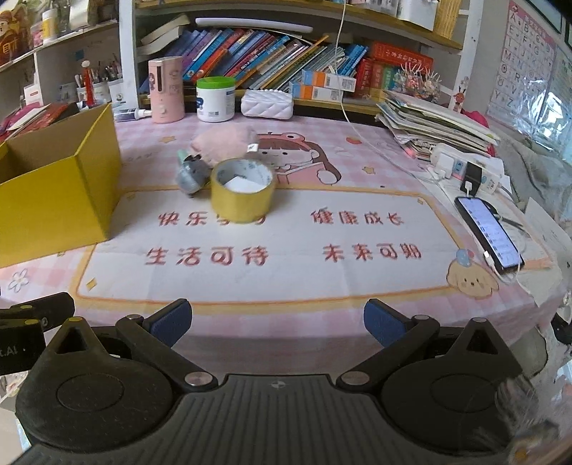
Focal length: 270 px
Operator: Which has the larger depth value, the surface at (211, 440) or the surface at (314, 144)?
Robot: The surface at (314, 144)
Operator: If you measured from the camera, would the surface at (175, 223) or the surface at (87, 341) be closer?
Robot: The surface at (87, 341)
Operator: Compare the depth of the surface at (292, 227) and the surface at (413, 373); which is closer to the camera?
Robot: The surface at (413, 373)
Operator: Give me the depth of the surface at (131, 340). [mm]
Robot: 69 mm
Operator: How much is the distance from the surface at (87, 341) to the surface at (413, 373), in mm?
Robot: 93 mm
